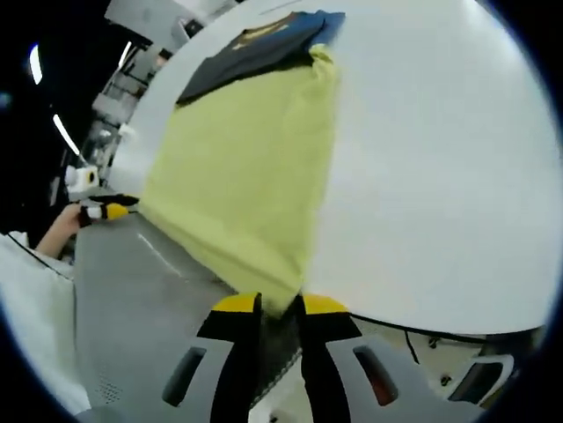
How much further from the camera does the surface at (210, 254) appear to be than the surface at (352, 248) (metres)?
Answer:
0.064 m
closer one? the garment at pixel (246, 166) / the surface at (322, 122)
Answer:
The surface at (322, 122)
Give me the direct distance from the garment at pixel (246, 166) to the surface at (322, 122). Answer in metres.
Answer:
0.076 m
